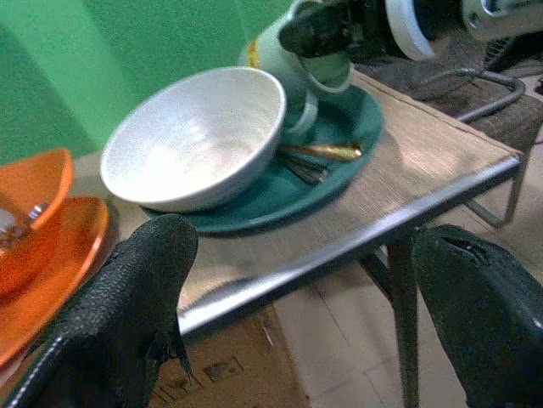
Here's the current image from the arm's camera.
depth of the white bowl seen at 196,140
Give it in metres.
The white bowl seen at 196,140 sits about 0.32 m away.
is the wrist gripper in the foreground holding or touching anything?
Nothing that I can see
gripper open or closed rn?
Open
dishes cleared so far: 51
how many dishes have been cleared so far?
51 dishes have been cleared so far.
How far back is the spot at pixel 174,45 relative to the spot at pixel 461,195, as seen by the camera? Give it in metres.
Roughly 0.17 m.
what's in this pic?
A tilted view of a table with a white bowl, a mug and metal cutlery on a teal plate, orange dishes to the left, a green backdrop, and part of another robot arm at the top right.
